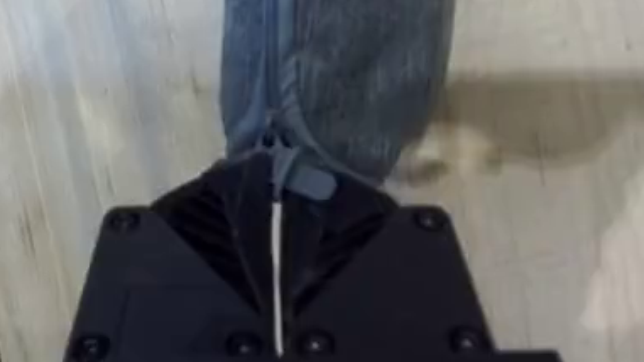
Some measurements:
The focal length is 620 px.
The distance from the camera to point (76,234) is 33.9 cm.
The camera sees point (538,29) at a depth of 25.2 cm.
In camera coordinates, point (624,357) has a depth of 27.2 cm.
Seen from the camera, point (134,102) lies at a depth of 31.1 cm.
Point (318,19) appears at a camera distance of 20.3 cm.
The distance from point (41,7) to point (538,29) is 24.7 cm.
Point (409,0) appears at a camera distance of 22.4 cm.
